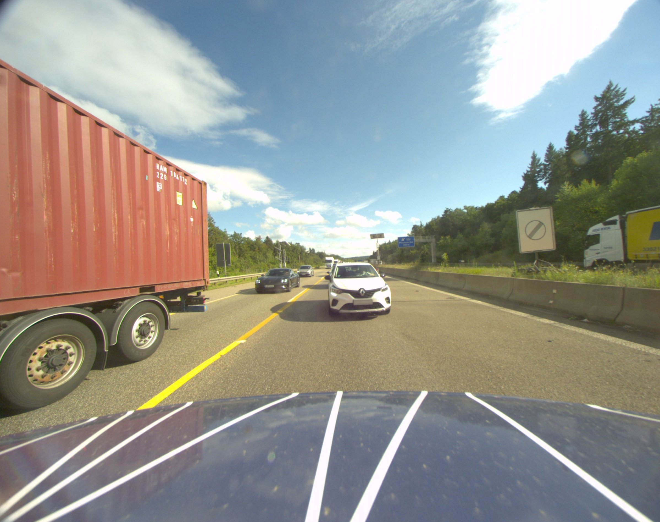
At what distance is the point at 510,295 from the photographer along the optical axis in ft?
28.8

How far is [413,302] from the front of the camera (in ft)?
32.8

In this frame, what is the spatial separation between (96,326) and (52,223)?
1.59 m

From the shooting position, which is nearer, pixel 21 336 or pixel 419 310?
pixel 21 336

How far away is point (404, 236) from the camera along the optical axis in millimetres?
71335

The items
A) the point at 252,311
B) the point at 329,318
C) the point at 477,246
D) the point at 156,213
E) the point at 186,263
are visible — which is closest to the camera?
the point at 156,213

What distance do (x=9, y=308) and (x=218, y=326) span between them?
189 inches

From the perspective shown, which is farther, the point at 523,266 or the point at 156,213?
the point at 523,266

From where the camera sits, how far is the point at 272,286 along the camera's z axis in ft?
45.1

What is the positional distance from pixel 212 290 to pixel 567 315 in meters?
18.8

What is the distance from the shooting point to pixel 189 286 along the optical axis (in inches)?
223

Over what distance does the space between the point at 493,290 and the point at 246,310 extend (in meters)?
9.91

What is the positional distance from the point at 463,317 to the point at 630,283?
3932 millimetres

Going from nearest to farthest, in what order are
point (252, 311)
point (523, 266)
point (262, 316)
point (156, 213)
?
1. point (156, 213)
2. point (262, 316)
3. point (252, 311)
4. point (523, 266)

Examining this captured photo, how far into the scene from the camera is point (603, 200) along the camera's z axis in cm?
2399

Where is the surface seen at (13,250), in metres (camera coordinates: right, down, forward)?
(-3.28, -0.10, 2.76)

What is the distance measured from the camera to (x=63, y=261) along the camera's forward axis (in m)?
3.19

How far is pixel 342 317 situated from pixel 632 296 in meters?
6.70

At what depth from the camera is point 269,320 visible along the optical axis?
7.77 meters

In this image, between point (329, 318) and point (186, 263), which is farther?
point (329, 318)

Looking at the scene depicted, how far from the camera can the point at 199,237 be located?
243 inches

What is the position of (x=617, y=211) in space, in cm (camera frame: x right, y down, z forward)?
(2734, -462, 2258)

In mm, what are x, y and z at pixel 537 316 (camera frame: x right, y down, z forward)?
(5959, 1594, 6851)
